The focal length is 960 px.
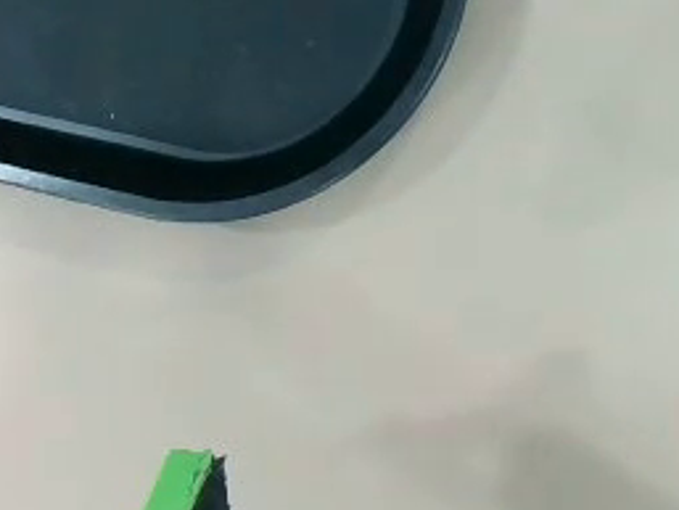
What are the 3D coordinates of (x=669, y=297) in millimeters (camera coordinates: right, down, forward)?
(71, 10, 198)

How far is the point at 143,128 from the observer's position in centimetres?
22.1

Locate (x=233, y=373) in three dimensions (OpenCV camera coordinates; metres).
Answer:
(-0.024, 0.027, 0.217)

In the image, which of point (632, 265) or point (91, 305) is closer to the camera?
point (632, 265)

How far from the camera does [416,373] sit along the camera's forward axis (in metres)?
0.209

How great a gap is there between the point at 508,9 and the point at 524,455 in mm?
99

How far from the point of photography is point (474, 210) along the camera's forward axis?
206 mm

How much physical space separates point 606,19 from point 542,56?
0.054ft

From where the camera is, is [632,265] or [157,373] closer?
[632,265]

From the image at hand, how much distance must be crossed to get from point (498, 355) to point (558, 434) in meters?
0.022

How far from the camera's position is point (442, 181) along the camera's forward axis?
0.681 feet

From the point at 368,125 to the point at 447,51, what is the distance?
2.3 centimetres

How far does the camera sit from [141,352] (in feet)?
0.728

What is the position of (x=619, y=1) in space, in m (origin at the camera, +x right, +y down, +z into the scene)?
(0.061, -0.056, 0.200)

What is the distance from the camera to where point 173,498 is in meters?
0.121

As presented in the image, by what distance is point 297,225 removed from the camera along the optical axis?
21.4 cm

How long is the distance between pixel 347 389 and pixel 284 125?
0.199 feet

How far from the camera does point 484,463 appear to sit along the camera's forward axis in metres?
0.206

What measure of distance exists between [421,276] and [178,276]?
5.6 cm

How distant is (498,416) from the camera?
0.206 meters
